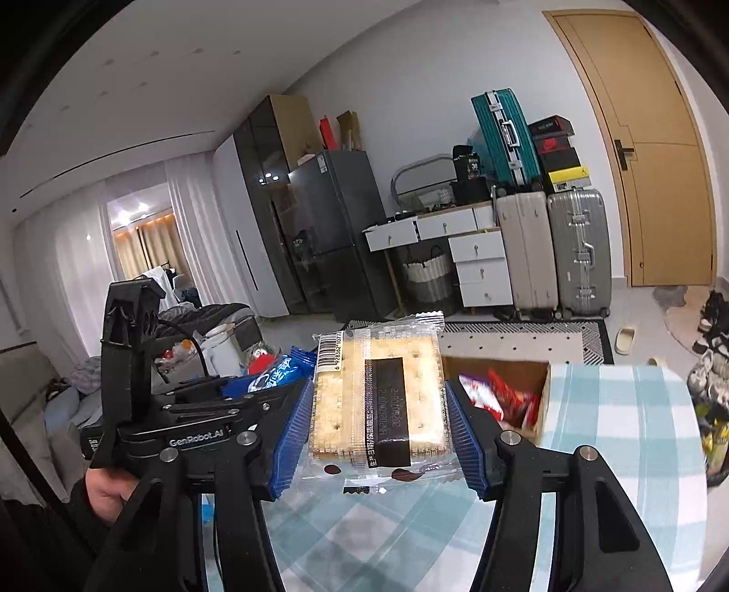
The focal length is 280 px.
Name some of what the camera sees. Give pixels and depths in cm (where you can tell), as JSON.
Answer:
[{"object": "Oreo packet", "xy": [274, 376]}, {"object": "cardboard box", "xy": [501, 392], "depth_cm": 34.9}]

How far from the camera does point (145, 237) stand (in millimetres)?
3388

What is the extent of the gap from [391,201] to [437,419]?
2.50 meters

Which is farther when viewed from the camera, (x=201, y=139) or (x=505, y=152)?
(x=201, y=139)

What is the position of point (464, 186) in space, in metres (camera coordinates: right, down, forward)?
(0.567, -0.819, 1.570)

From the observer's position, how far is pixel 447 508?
0.960ft

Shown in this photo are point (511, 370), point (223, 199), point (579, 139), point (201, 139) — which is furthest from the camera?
point (223, 199)

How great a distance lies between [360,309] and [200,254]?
2.22 meters

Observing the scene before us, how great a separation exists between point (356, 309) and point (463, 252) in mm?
1098

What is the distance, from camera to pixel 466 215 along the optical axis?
160.3 centimetres

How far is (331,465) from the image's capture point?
0.10 meters

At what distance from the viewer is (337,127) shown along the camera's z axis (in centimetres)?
227.6

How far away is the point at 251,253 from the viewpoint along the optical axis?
10.197 ft

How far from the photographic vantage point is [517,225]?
4.663ft

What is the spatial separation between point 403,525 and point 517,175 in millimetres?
1718

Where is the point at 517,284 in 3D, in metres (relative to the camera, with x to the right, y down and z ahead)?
(0.886, -0.191, 1.575)

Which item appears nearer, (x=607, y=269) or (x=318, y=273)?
(x=607, y=269)

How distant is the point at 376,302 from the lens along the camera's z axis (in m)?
2.30
